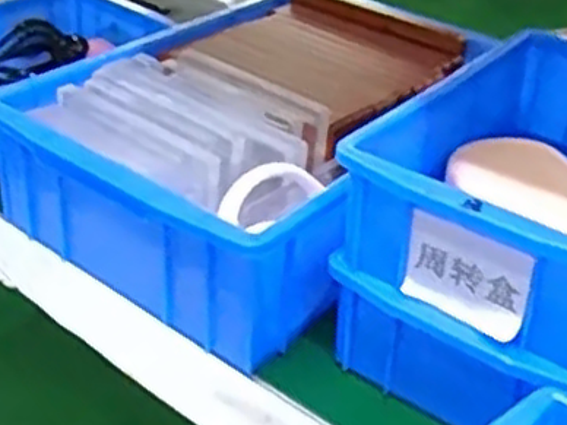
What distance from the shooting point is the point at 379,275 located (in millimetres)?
412

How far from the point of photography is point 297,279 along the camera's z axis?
1.457ft

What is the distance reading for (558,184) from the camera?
0.423m

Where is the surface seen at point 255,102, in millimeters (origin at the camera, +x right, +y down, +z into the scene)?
(-16, -63, 531)

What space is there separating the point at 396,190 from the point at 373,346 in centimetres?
9.4

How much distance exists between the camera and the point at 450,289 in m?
0.396

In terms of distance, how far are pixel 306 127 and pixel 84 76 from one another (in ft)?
0.456

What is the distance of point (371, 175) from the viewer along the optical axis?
15.41 inches

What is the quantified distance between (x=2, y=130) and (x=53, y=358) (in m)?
0.127

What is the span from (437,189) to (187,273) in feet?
0.450

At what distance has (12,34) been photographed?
2.205 feet

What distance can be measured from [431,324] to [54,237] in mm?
235

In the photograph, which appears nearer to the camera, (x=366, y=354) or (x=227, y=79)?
(x=366, y=354)

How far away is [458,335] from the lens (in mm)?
391

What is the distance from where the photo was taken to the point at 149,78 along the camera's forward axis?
54.2 centimetres

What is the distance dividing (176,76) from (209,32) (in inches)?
3.02

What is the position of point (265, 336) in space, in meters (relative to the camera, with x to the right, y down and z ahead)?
(-0.009, 0.059, 0.455)

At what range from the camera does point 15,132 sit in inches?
19.07

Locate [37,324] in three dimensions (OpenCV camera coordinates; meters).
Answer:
(-0.125, 0.057, 0.472)
